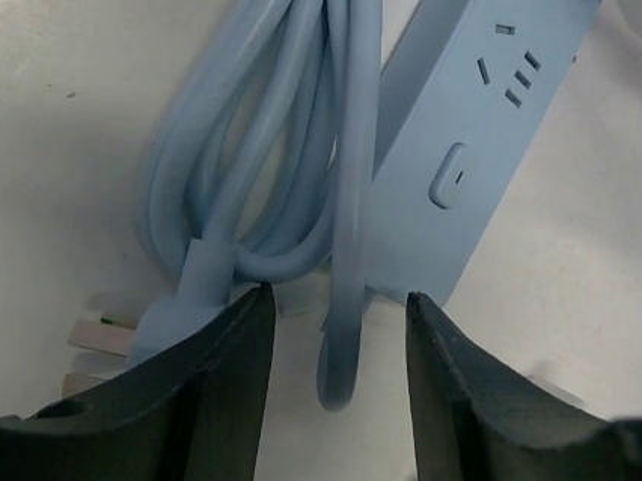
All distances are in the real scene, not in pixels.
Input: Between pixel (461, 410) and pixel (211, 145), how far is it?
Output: ~0.092 m.
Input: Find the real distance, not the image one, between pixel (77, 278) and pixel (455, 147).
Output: ~0.102 m.
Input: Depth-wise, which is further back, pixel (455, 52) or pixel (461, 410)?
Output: Pixel (455, 52).
